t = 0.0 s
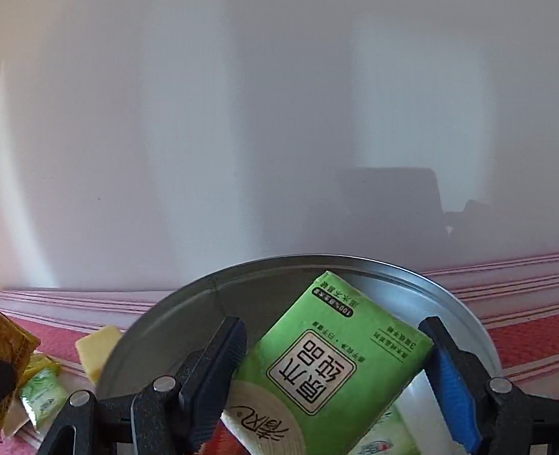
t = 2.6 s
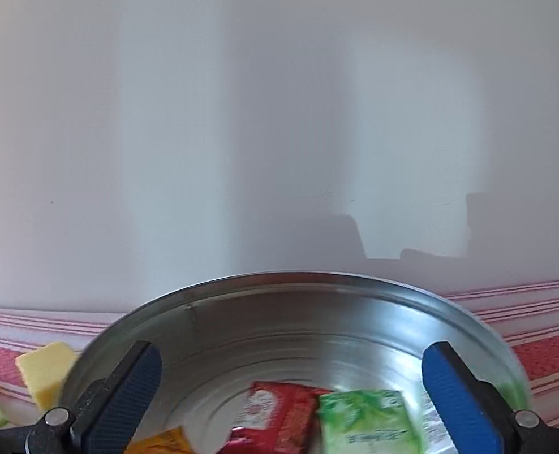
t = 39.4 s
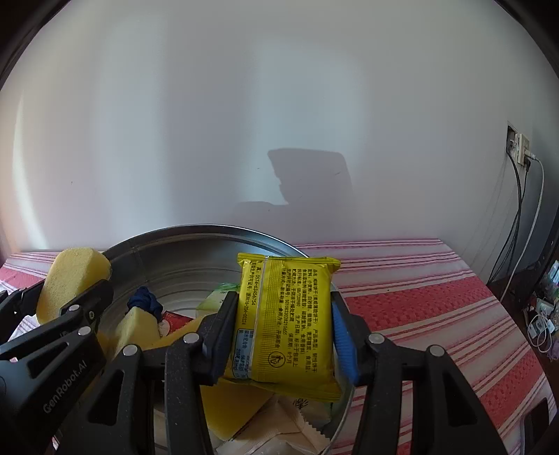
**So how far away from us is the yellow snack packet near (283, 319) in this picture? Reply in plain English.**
10.0 cm.

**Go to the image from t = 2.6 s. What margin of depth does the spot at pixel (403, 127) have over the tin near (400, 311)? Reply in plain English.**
The spot at pixel (403, 127) is farther by 6.6 cm.

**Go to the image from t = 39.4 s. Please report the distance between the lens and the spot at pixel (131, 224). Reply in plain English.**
Depth: 32.1 cm.

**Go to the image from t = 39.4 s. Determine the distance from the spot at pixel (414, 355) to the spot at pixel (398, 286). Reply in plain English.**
Approximately 22.8 cm.

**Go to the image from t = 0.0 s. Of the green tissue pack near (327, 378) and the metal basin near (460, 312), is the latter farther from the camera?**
Yes

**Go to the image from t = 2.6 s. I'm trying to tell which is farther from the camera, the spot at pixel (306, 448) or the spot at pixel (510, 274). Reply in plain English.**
The spot at pixel (510, 274) is the more distant one.

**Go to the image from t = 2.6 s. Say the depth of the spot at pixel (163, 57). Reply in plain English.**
Looks like 30.3 cm.

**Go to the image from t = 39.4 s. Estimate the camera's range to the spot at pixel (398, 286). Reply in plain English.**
Approximately 26.6 cm.

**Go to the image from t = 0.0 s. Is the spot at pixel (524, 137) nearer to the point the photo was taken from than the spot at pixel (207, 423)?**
No

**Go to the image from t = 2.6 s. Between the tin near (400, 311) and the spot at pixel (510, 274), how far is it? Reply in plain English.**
I'd say 22.4 cm.

